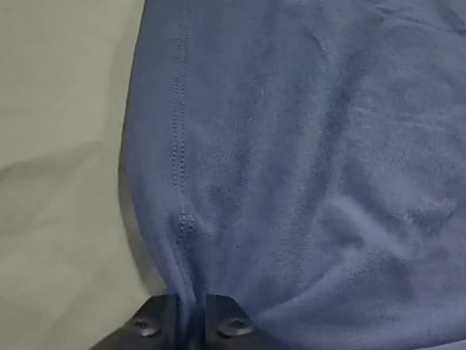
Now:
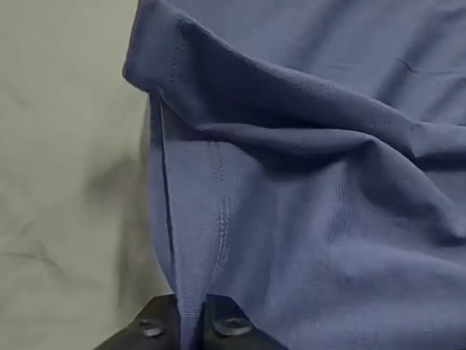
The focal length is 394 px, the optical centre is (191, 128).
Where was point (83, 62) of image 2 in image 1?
out of view
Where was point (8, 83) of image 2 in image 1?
out of view
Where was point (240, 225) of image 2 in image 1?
out of view
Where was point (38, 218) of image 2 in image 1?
out of view
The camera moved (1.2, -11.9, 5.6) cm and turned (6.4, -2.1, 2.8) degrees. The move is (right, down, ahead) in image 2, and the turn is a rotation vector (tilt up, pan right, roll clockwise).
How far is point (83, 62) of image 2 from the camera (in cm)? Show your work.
Match in image 1: out of view, so can't triangulate
Depth ≈ 22.2 cm
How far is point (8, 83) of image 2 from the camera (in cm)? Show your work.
Match in image 1: out of view, so can't triangulate
Depth ≈ 20.7 cm
